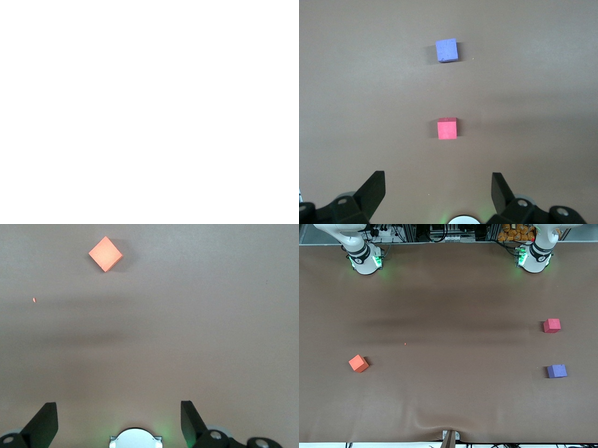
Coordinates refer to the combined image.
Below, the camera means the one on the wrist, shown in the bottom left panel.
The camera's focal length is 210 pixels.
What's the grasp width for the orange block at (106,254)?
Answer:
roughly 2.5 inches
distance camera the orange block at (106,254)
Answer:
roughly 20.7 inches
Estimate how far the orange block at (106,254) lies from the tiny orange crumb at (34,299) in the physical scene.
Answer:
roughly 10.6 inches
